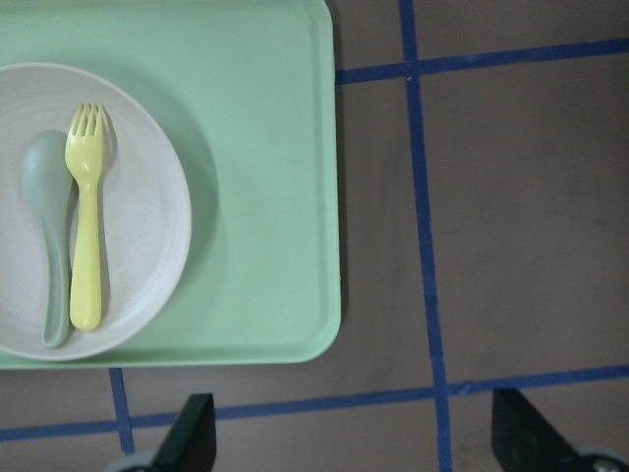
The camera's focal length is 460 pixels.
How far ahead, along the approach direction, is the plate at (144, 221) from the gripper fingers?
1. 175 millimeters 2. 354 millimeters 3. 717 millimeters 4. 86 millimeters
1. 175 millimeters
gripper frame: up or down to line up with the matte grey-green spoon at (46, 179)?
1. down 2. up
2. up
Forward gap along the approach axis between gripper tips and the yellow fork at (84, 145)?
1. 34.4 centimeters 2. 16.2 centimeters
2. 16.2 centimeters
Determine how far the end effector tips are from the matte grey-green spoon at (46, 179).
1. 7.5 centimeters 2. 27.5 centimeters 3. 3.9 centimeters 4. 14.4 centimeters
2. 27.5 centimeters
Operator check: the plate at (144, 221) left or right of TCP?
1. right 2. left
2. left
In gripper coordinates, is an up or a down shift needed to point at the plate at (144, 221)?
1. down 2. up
2. up
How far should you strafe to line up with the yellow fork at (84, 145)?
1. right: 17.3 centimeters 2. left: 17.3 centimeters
2. left: 17.3 centimeters
